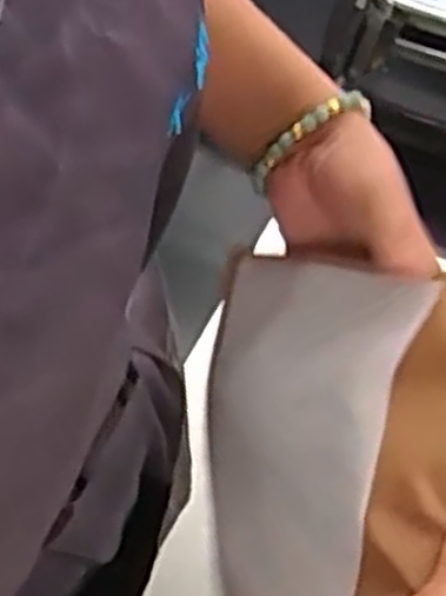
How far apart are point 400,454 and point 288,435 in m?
0.05

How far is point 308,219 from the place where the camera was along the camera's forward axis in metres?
0.45

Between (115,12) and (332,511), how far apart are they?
0.758 feet

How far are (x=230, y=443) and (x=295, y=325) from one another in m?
0.07

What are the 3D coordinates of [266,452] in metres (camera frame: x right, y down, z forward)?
(0.019, 0.070, 0.423)

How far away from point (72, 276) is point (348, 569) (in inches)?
7.95

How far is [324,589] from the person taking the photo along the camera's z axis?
1.250ft

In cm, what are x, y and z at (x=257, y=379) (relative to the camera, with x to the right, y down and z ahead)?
(1.6, 3.8, 43.8)

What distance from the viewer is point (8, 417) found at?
0.714 feet

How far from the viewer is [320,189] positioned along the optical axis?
1.426ft

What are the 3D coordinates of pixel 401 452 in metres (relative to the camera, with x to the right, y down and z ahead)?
(0.073, 0.064, 0.388)

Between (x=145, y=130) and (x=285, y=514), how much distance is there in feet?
0.71

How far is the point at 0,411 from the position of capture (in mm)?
214

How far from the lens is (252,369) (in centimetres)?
44.2

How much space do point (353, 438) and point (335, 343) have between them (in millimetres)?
45

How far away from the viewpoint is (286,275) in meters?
0.45

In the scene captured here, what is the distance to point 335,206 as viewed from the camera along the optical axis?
430 mm

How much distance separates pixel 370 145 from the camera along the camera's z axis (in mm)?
434
